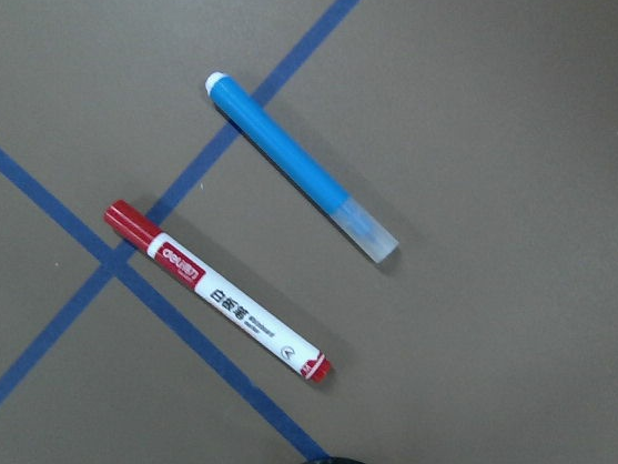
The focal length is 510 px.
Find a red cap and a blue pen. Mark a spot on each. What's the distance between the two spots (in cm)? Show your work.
Red cap: at (122, 215), depth ≈ 27.2 cm
Blue pen: at (225, 91), depth ≈ 26.8 cm
Difference in the image plane ≈ 8.5 cm
Depth difference = 27.2 − 26.8 = 0.4 cm
Total distance = √(difference in the image plane² + depth difference²) = √(8.5² + 0.4²) = 8.5 cm
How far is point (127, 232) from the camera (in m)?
0.272
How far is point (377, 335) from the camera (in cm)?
26.8
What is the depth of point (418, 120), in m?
0.269
